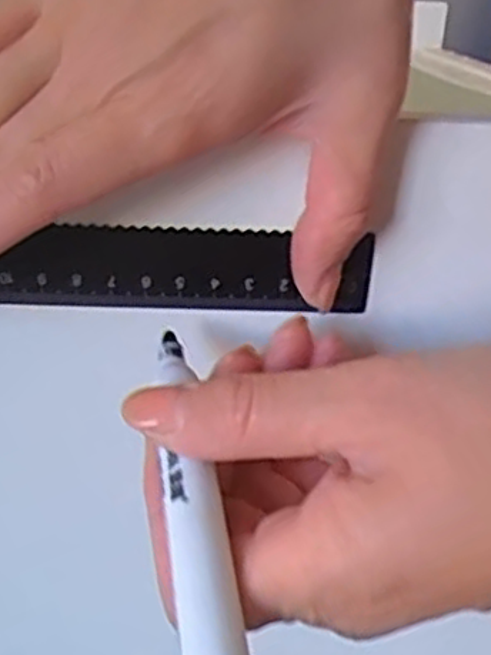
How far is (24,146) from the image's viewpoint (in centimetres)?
20.4

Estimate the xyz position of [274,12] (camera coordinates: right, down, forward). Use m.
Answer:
(0.006, -0.073, 0.199)

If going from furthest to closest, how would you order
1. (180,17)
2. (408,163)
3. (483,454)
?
(408,163)
(180,17)
(483,454)

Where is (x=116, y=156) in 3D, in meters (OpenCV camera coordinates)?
(-0.031, -0.040, 0.200)

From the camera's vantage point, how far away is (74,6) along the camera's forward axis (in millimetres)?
210

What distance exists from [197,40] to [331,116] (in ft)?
0.127

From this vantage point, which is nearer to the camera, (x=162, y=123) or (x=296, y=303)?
(x=162, y=123)

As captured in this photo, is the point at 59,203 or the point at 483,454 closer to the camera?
the point at 483,454

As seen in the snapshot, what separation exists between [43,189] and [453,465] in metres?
0.110

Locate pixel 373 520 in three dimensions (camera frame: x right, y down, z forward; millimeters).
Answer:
(25, 38, 172)

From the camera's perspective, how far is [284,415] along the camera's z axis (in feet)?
0.608

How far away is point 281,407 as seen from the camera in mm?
186

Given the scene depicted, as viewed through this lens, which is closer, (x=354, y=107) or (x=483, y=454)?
(x=483, y=454)

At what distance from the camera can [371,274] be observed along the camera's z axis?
9.91 inches

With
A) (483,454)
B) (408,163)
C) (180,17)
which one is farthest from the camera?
(408,163)

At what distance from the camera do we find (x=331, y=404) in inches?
7.15

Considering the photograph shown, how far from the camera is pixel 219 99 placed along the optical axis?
202mm

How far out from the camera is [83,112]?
20.5cm

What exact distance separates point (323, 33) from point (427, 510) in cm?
11.2

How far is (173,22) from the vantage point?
0.658ft

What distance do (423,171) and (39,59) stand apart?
10.7 centimetres

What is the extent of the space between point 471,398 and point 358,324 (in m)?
0.084
